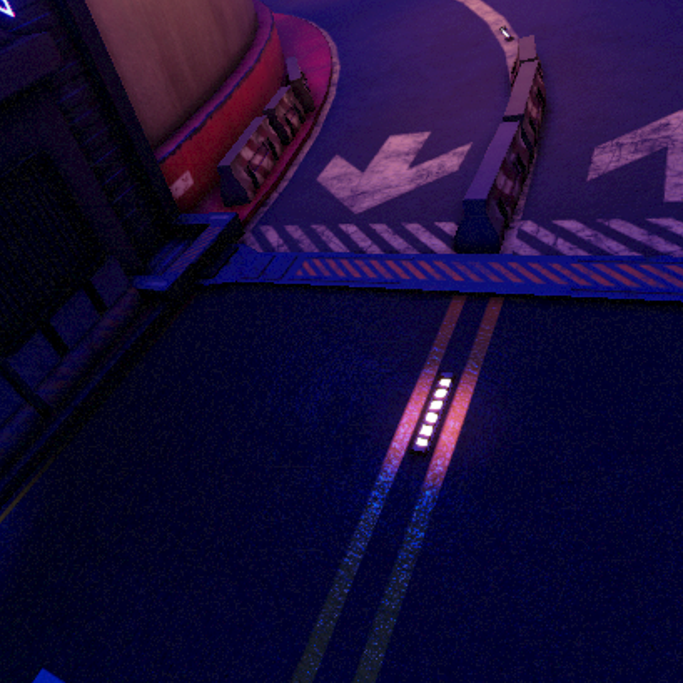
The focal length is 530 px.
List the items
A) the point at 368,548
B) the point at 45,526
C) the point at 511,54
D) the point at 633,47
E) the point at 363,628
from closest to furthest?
1. the point at 363,628
2. the point at 368,548
3. the point at 45,526
4. the point at 633,47
5. the point at 511,54

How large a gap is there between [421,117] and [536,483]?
998 cm

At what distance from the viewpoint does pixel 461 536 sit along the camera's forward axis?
16.3 ft

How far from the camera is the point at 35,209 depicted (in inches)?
284

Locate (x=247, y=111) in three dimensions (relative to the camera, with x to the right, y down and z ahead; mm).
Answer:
(-2537, -5949, 14264)

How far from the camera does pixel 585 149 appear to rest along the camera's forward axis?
32.8 ft

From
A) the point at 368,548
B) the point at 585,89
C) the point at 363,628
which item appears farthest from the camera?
the point at 585,89

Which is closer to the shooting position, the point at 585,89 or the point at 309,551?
the point at 309,551

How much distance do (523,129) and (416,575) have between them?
7843 mm

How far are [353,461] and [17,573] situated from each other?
13.3ft

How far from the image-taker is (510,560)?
4730mm

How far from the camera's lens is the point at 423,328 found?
7321mm

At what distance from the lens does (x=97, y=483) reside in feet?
20.9

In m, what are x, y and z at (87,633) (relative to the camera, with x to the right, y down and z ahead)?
(-2.54, 2.92, 4.86)

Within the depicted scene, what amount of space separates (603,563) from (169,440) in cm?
492

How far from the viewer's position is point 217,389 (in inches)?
285

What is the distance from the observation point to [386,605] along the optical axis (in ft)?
15.1

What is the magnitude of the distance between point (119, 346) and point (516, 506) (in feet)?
20.5

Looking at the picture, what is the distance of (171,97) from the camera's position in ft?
39.1

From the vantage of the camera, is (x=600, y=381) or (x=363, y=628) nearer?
(x=363, y=628)

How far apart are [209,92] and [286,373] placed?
941cm

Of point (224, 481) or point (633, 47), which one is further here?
point (633, 47)

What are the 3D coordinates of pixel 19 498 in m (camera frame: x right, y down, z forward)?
(-4.24, 2.07, 6.43)
